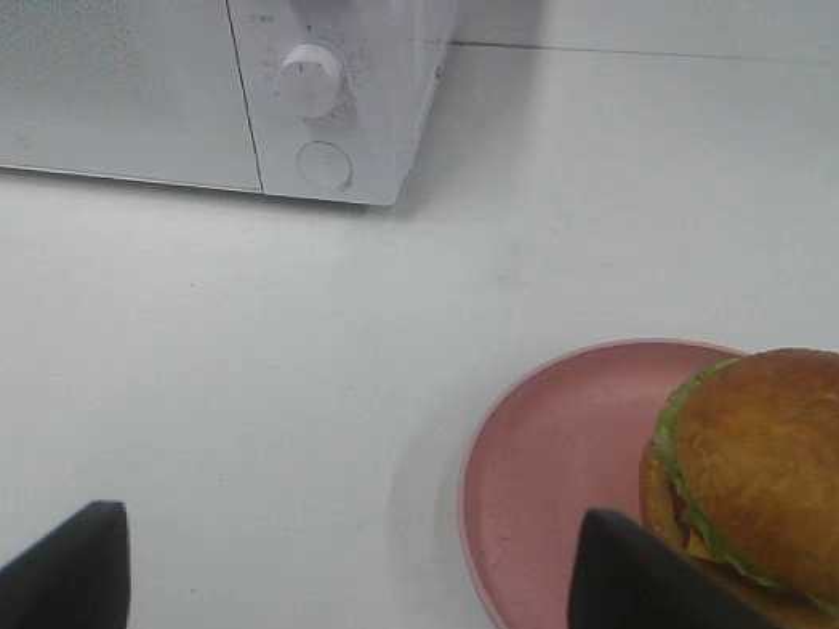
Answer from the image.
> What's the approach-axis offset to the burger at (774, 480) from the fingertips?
About 14.2 cm
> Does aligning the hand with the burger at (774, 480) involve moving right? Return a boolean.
True
